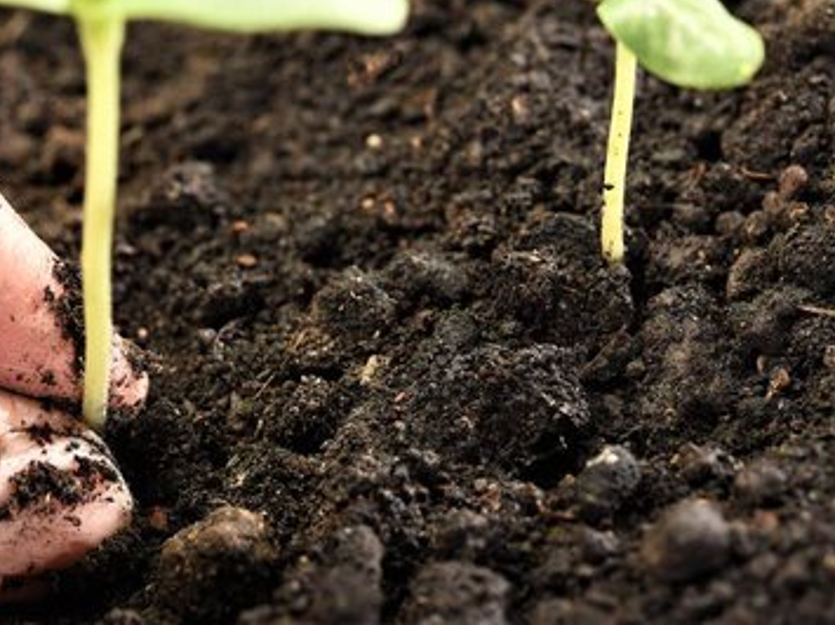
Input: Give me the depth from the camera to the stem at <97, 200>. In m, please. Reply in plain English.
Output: Around 0.258 m.
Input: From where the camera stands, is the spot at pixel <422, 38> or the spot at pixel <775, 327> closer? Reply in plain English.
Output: Closer: the spot at pixel <775, 327>
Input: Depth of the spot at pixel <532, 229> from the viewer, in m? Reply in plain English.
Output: 0.304 m, roughly.
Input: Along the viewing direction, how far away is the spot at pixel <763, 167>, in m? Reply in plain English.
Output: It's about 0.309 m away.
